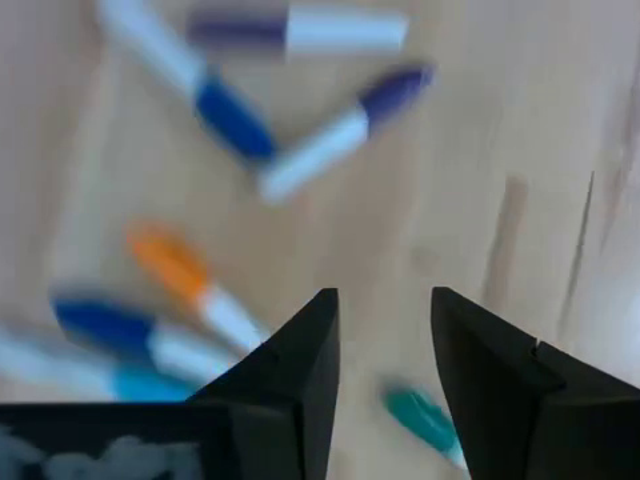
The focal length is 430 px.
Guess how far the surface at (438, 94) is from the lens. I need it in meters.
0.189 m
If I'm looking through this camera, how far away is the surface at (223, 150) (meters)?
0.179 m
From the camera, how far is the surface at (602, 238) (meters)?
0.201 m
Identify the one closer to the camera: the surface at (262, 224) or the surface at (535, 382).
The surface at (535, 382)
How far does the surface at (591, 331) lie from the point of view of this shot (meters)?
0.200 m
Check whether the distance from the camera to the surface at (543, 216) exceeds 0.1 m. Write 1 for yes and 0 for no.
1
